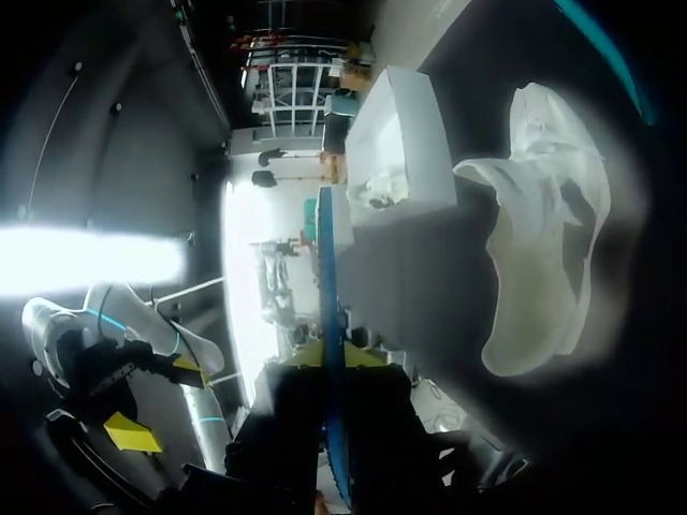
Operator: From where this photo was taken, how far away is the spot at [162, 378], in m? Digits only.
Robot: 2.31
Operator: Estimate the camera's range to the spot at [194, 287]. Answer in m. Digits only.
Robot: 4.04
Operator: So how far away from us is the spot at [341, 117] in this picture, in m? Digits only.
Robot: 1.35
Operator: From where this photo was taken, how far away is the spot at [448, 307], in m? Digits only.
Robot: 0.38
